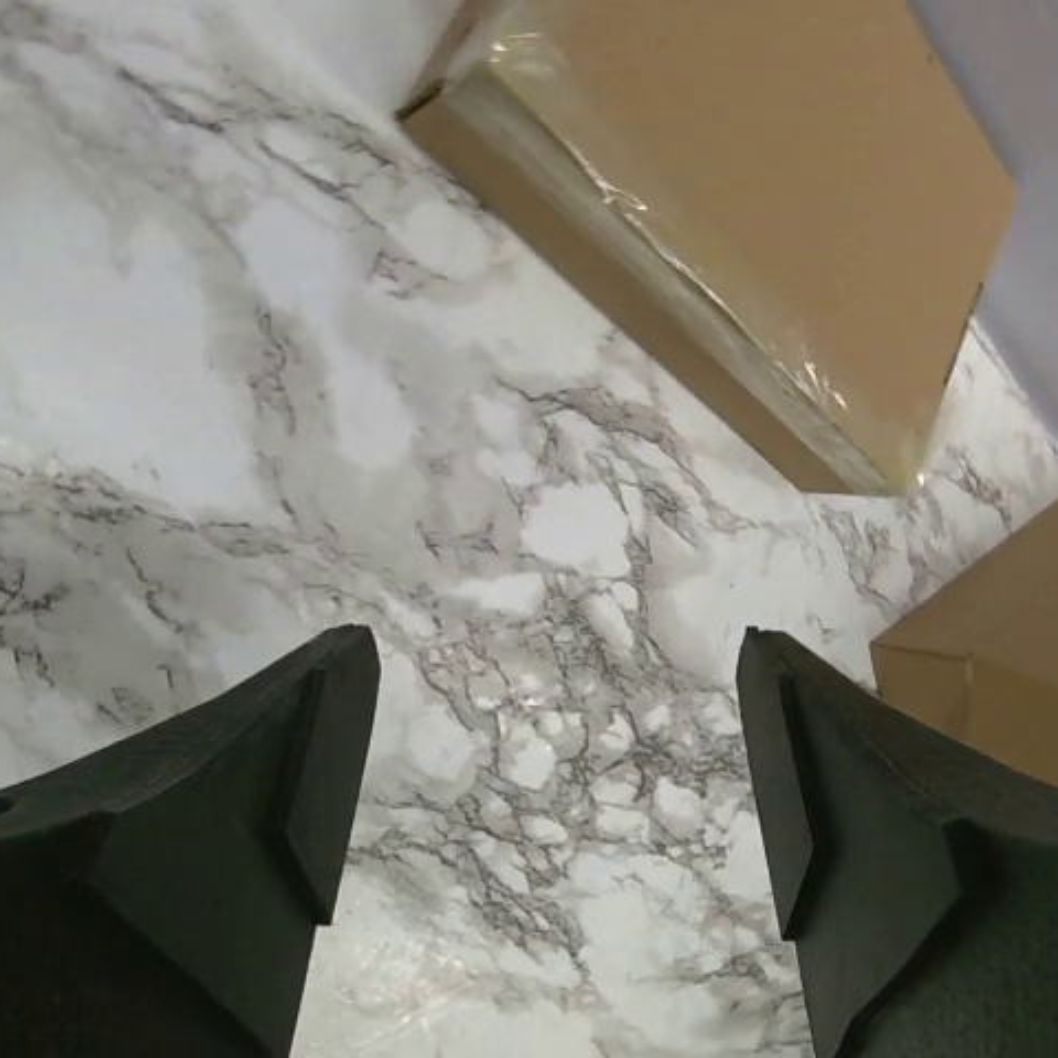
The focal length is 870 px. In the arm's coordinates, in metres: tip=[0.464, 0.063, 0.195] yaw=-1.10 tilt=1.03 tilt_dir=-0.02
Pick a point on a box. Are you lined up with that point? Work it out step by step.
Box: at (768, 181)
Going straight down, the gripper lands at: (252, 589)
Error right in the image ≈ 0.172 m
Error up in the image ≈ 0.154 m
Image right, in the arm's axes = (cos(yaw), sin(yaw)) = (cos(-1.10), sin(-1.10)) = (0.454, -0.891)
Image up, in the arm's axes = (-sin(yaw), cos(yaw)) = (0.891, 0.454)
Move = error right × image right + error up × image up = 0.172 × (0.454, -0.891) + 0.154 × (0.891, 0.454) = (0.215, -0.083) m
Goal = tip + move = (0.464, 0.063) + (0.215, -0.083) = (0.679, -0.020) m
Distance to move = √(0.215² + (-0.083)²) = 0.230 m
Lined up (within 0.02 m)? 0.230 ≥ 0.02, so no
